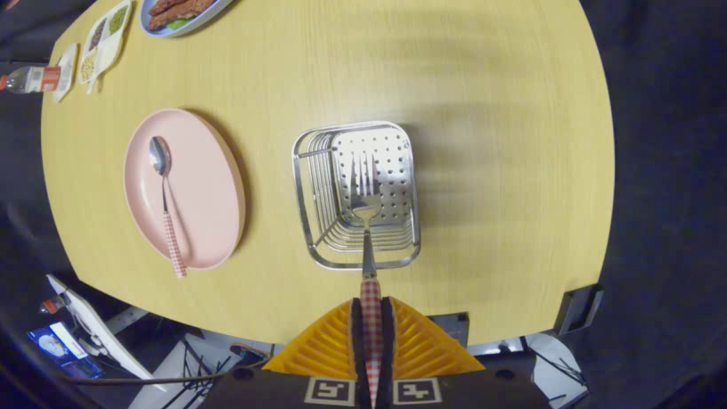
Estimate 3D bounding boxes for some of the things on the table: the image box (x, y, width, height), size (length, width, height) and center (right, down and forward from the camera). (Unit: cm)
pink oval plate: [123, 109, 122, 161], [21.9, 20.7, 2.1], [-23.4, -1.0, 30.1] cm

